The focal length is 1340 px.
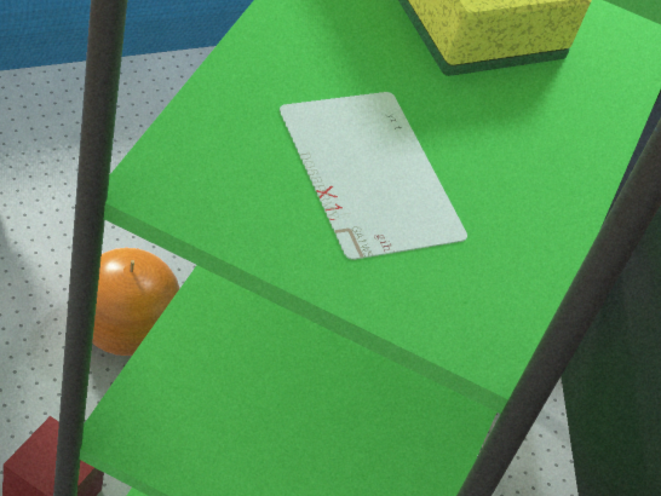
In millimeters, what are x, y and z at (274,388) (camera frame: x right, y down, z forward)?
(-30, 75, 708)

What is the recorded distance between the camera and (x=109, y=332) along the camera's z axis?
2.938ft

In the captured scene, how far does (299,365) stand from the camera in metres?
0.721

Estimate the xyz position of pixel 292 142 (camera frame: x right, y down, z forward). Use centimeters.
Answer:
(-1.6, -4.5, 56.2)

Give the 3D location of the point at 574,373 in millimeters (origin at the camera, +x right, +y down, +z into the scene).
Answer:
(159, 82, 883)

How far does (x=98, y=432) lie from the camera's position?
26.41 inches

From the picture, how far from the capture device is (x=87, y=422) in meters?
0.673

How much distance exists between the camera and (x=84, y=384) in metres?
0.615

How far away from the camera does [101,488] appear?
0.867 meters

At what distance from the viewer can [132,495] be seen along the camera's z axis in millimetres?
861

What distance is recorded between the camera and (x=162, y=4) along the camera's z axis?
116.3cm

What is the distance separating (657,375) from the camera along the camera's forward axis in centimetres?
75.1
